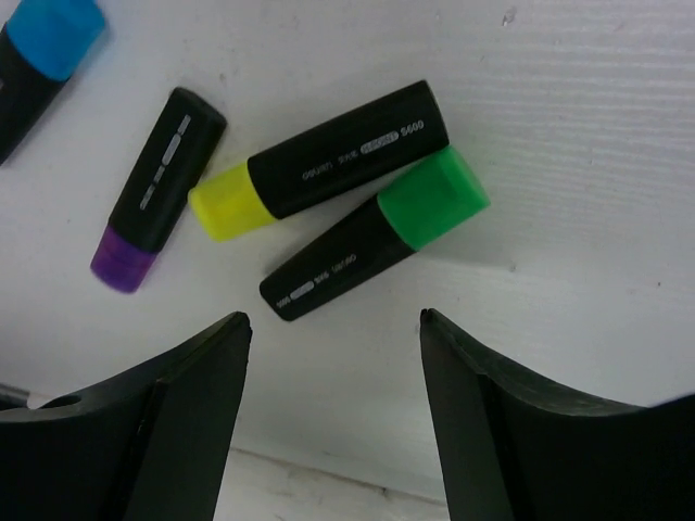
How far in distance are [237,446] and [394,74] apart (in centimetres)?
23.0

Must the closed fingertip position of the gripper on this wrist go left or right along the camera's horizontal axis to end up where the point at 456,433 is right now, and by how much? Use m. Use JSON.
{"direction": "right", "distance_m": 0.030}

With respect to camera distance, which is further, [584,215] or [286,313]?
[286,313]

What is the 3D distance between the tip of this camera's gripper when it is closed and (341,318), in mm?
53

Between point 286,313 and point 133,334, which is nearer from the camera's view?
point 286,313

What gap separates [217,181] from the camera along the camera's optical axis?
17.2 centimetres

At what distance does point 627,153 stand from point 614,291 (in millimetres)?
53

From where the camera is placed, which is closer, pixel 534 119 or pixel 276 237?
pixel 534 119

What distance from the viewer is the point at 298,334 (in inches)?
8.36

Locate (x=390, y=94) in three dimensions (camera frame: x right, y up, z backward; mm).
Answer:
(14, 58, -147)

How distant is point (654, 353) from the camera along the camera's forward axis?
170 mm

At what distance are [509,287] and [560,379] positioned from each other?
51mm

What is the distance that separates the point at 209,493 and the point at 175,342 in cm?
14.7

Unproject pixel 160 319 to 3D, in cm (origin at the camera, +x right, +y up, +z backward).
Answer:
(-10.3, -3.1, -23.3)

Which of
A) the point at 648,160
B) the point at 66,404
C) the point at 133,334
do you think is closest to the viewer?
the point at 66,404

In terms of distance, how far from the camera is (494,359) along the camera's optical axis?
0.097 metres

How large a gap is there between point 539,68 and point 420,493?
0.220 metres

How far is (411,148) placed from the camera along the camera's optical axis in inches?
5.84

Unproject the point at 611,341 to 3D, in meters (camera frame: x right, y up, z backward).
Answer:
(0.106, -0.031, -0.172)

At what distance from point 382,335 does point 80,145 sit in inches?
6.50

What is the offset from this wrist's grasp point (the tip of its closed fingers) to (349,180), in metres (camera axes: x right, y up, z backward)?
(0.005, 0.050, -0.010)

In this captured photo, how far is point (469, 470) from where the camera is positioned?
8.9cm

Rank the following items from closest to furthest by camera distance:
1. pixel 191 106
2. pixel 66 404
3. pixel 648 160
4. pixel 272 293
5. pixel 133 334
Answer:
pixel 66 404
pixel 648 160
pixel 191 106
pixel 272 293
pixel 133 334

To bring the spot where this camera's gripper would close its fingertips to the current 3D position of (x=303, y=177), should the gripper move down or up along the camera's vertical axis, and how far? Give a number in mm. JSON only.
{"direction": "up", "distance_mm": 51}

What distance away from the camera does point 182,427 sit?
0.293 feet

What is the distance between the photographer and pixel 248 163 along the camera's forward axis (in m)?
0.165

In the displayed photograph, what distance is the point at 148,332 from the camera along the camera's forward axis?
240mm
